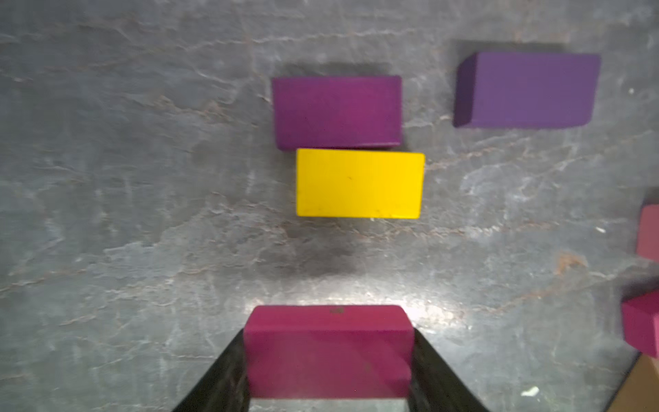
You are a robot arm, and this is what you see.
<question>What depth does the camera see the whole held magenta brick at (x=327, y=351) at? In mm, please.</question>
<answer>82 millimeters</answer>
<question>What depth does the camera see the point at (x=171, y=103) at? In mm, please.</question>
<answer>114 millimeters</answer>
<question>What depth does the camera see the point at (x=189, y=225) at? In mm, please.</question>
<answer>123 millimeters</answer>
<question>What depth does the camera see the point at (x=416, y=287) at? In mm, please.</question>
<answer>134 millimeters</answer>
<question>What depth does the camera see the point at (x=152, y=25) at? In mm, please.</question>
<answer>108 millimeters</answer>
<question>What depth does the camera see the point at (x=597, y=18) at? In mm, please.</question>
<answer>118 millimeters</answer>
